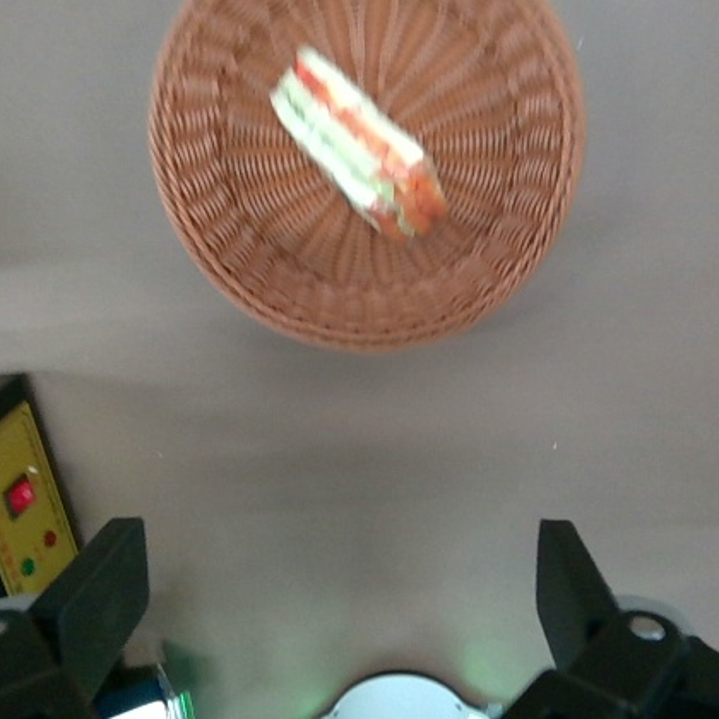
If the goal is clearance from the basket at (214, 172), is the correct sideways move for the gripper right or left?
Right.
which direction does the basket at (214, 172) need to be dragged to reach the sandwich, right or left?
Right.
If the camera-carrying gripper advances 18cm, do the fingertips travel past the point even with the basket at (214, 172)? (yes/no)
No.
